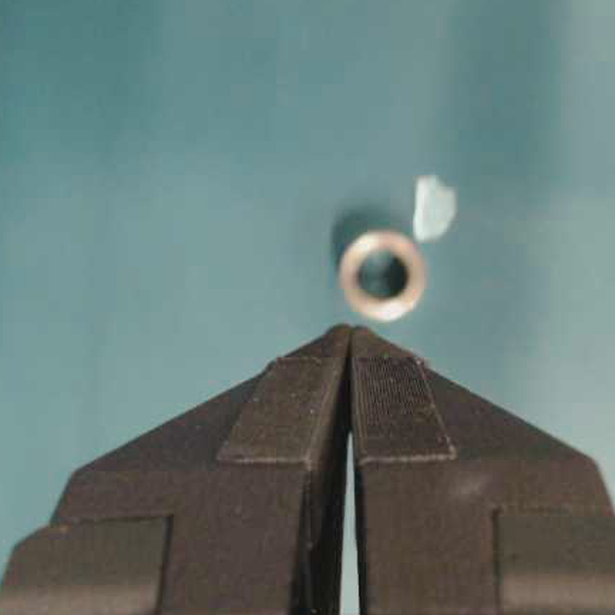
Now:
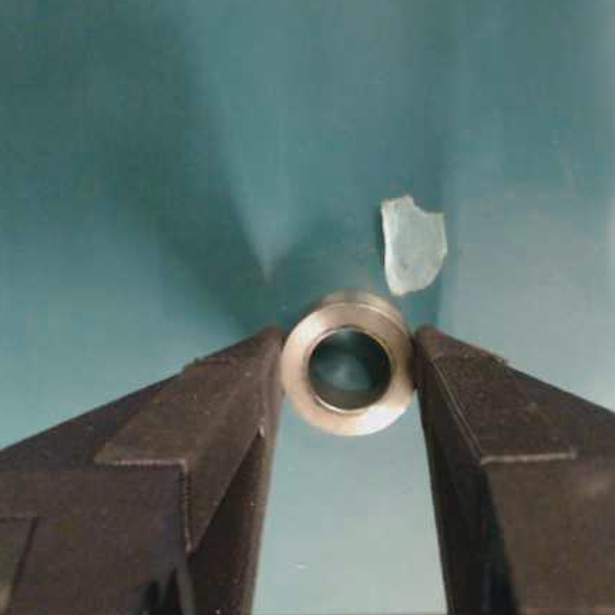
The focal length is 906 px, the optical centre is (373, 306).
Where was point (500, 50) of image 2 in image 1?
[498, 93]
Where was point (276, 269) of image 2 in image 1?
[343, 218]
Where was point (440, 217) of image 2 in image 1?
[452, 190]
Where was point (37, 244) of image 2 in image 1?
[196, 179]
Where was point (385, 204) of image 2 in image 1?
[419, 179]
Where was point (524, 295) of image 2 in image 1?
[499, 247]
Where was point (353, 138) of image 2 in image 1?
[404, 136]
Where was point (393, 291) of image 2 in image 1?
[417, 235]
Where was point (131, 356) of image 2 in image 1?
[244, 259]
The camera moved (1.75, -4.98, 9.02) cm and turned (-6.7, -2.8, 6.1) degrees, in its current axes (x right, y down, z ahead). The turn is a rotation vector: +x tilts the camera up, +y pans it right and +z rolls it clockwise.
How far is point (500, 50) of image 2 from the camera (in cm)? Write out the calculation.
Same point in image 1: (498, 93)
Lens distortion: small
With the camera's turn undone = (498, 93) rotated by (6.7, 2.8, -6.1) degrees = (519, -40)
Disparity in y = -40 - 50 = -90 px
Pixels from centre = -40 - 306 = -346 px
Depth = (focal length * move down - pixels from centre * move ahead) / disparity = (906 * (-4.98) - (-346) * 9.02) / (-90) = (-4511.88 - (-3120.92)) / (-90) = -1390.96 / (-90) = 15.5 cm
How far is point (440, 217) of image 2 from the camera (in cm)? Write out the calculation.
Same point in image 1: (452, 190)
Lens distortion: small
With the camera's turn undone = (452, 190) rotated by (6.7, 2.8, -6.1) degrees = (480, 69)
Disparity in y = 69 - 217 = -148 px
Pixels from centre = 69 - 306 = -237 px
Depth = (focal length * move down - pixels from centre * move ahead) / disparity = (906 * (-4.98) - (-237) * 9.02) / (-148) = (-4511.88 - (-2137.74)) / (-148) = -2374.14 / (-148) = 16.0 cm
